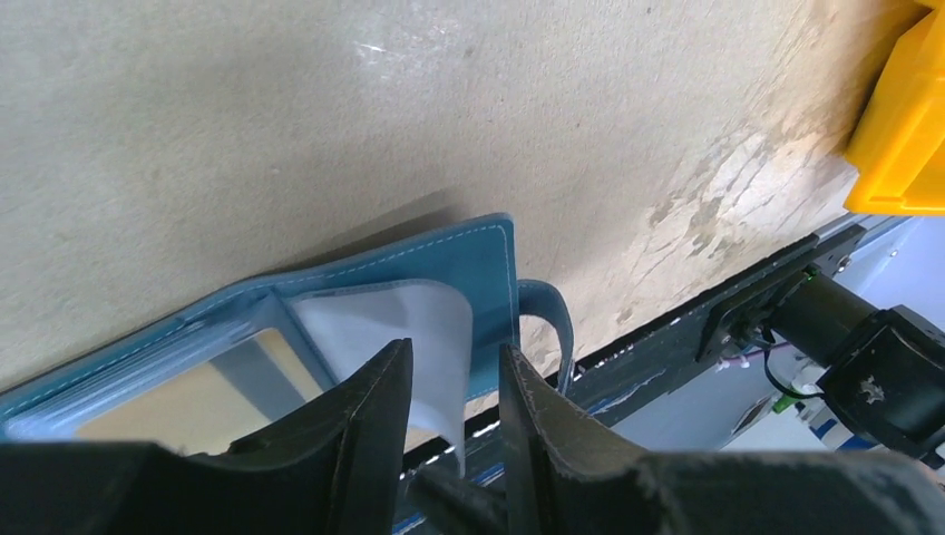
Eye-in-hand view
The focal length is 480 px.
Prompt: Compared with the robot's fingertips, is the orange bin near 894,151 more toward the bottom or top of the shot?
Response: top

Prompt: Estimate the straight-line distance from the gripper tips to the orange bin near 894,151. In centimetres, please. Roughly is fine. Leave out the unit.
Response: 28

